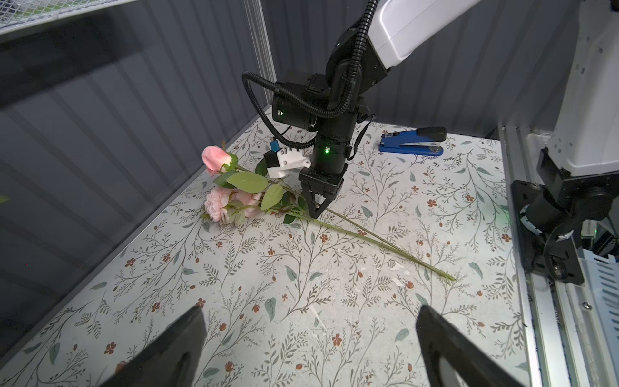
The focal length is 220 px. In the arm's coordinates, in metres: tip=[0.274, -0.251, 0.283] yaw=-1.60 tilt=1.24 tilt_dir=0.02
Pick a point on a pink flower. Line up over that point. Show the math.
Pink flower: pixel (216, 157)
Going straight down, the gripper lands at: (336, 383)
Offset right in the image: about -0.185 m
Offset up in the image: about 0.286 m
Image right, in the arm's axes = (cos(yaw), sin(yaw)) = (cos(-1.60), sin(-1.60)) = (-0.029, -1.000)
Image up, in the arm's axes = (-sin(yaw), cos(yaw)) = (1.000, -0.029)
Move = offset right * image right + offset up * image up = -0.185 * (-0.029, -1.000) + 0.286 * (1.000, -0.029) = (0.291, 0.177) m
New position = tip + move = (0.274, -0.251) + (0.291, 0.177) = (0.565, -0.074) m
Length of the move = sqrt(0.291^2 + 0.177^2) = 0.341 m
Lined up to begin with (within 0.02 m)? 0.341 >= 0.02, so no
